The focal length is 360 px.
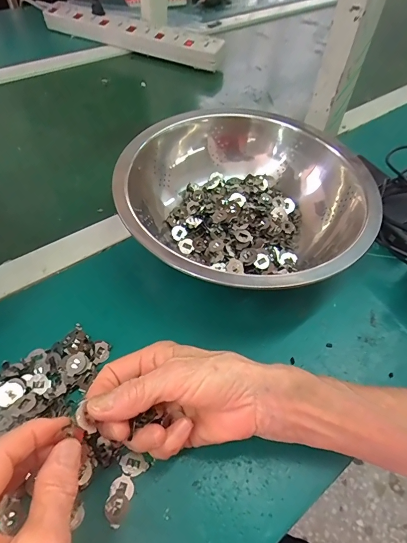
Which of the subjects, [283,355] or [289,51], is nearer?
[283,355]

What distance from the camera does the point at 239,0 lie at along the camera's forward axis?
1.002 m

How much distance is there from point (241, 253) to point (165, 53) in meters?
0.517

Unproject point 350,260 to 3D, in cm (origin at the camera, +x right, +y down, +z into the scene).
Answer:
(12.4, -0.9, 30.2)

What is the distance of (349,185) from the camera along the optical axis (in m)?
0.388

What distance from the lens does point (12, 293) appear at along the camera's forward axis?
0.349 meters

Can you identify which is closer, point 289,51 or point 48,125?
point 48,125

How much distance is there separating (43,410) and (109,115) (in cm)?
45.7

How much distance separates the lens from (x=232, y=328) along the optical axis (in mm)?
337

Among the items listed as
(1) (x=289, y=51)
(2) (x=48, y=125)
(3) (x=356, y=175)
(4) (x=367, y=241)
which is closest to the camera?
(4) (x=367, y=241)

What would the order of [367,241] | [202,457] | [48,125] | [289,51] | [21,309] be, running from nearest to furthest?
[202,457] → [367,241] → [21,309] → [48,125] → [289,51]

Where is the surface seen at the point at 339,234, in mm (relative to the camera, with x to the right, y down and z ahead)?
(140, -38, 365)

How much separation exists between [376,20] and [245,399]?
471 millimetres

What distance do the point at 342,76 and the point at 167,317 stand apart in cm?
39.2

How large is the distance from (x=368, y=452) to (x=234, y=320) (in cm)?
14.8

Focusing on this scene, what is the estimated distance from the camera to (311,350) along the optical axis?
32.8 centimetres

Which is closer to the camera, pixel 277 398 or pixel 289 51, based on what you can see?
pixel 277 398

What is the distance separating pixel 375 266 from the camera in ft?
1.310

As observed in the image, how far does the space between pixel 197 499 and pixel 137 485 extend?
4.5cm

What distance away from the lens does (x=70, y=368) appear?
0.294 meters

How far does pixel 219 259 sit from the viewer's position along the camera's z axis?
0.375 meters

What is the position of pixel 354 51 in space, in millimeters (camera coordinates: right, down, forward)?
(190, -278, 449)

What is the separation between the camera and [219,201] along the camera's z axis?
0.416m
